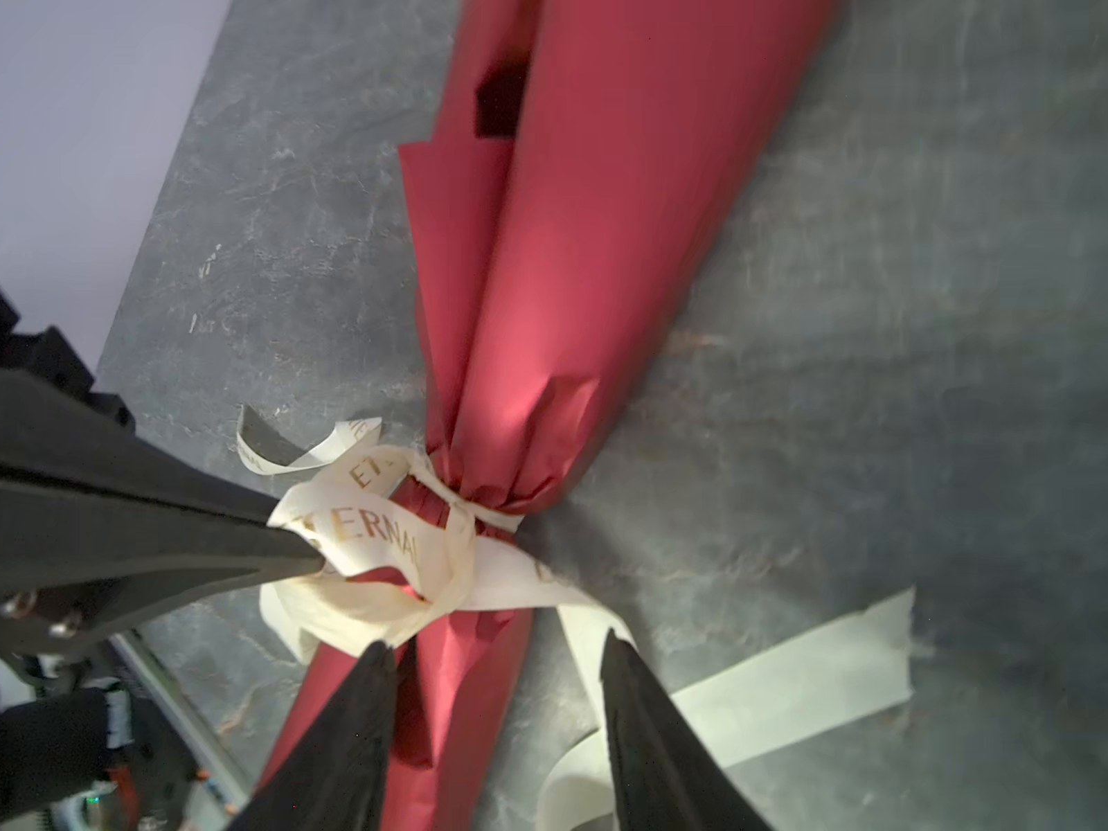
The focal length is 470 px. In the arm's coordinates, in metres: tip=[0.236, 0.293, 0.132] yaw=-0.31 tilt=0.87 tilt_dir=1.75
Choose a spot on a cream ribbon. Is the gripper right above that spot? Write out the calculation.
Cream ribbon: at (829, 676)
Where the gripper would land: (634, 599)
Gap right in the image ≈ 0.064 m
Gap up in the image ≈ -0.020 m
Image right, in the arm's axes = (cos(yaw), sin(yaw)) = (cos(-0.31), sin(-0.31)) = (0.952, -0.305)
Image up, in the arm's axes = (-sin(yaw), cos(yaw)) = (0.305, 0.952)
Move = gap right * image right + gap up * image up = 0.064 * (0.952, -0.305) + (-0.020) * (0.305, 0.952) = (0.055, -0.039) m
Goal = tip + move = (0.236, 0.293) + (0.055, -0.039) = (0.291, 0.254) m
Distance to move = sqrt(0.055^2 + (-0.039)^2) = 0.067 m
Lined up (within 0.02 m)? 0.067 >= 0.02, so no
